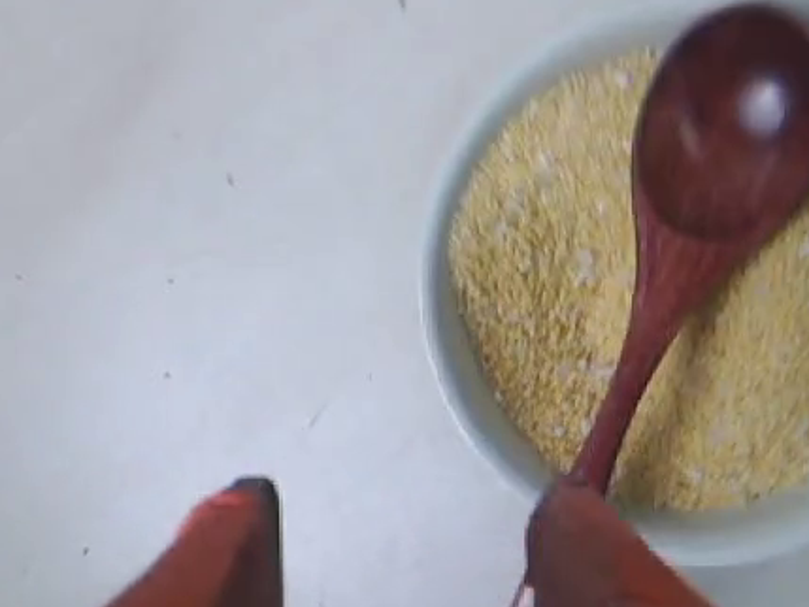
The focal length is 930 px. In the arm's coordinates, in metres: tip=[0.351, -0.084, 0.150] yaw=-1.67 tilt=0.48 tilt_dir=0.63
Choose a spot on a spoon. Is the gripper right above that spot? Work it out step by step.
Spoon: at (732, 132)
Spot straight below the gripper: (569, 417)
Error right in the image ≈ 0.039 m
Error up in the image ≈ 0.066 m
Image right, in the arm's axes = (cos(yaw), sin(yaw)) = (cos(-1.67), sin(-1.67)) = (-0.099, -0.995)
Image up, in the arm's axes = (-sin(yaw), cos(yaw)) = (0.995, -0.099)
Move = error right × image right + error up × image up = 0.039 × (-0.099, -0.995) + 0.066 × (0.995, -0.099) = (0.062, -0.045) m
New position = tip + move = (0.351, -0.084) + (0.062, -0.045) = (0.413, -0.129) m
Distance to move = √(0.062² + (-0.045)²) = 0.077 m
Lined up (within 0.02 m)? 0.077 ≥ 0.02, so no
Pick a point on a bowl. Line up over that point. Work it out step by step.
Bowl: at (808, 513)
Spot straight below the gripper: (569, 417)
Error right in the image ≈ 0.055 m
Error up in the image ≈ -0.017 m
Image right, in the arm's axes = (cos(yaw), sin(yaw)) = (cos(-1.67), sin(-1.67)) = (-0.099, -0.995)
Image up, in the arm's axes = (-sin(yaw), cos(yaw)) = (0.995, -0.099)
Move = error right × image right + error up × image up = 0.055 × (-0.099, -0.995) + (-0.017) × (0.995, -0.099) = (-0.022, -0.053) m
New position = tip + move = (0.351, -0.084) + (-0.022, -0.053) = (0.329, -0.137) m
Distance to move = √((-0.022)² + (-0.053)²) = 0.057 m
Lined up to begin with (within 0.02 m)? 0.057 ≥ 0.02, so no
